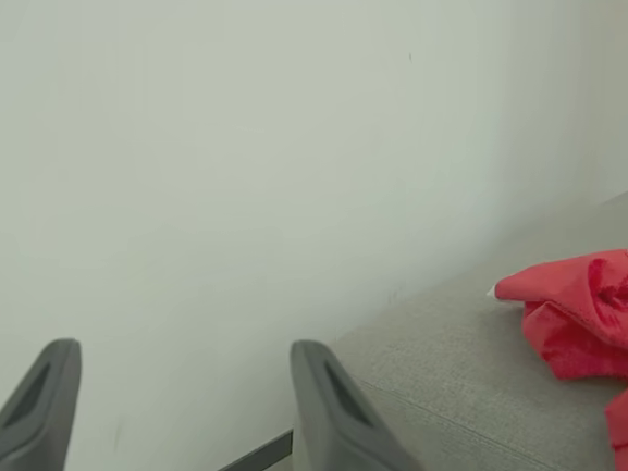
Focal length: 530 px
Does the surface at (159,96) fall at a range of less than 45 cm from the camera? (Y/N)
N
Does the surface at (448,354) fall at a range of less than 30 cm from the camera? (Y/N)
N
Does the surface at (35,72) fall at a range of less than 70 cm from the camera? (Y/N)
Y
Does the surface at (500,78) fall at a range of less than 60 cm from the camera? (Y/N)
N
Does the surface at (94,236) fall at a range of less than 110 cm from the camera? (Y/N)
Y
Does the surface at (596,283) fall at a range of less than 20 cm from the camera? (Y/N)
N
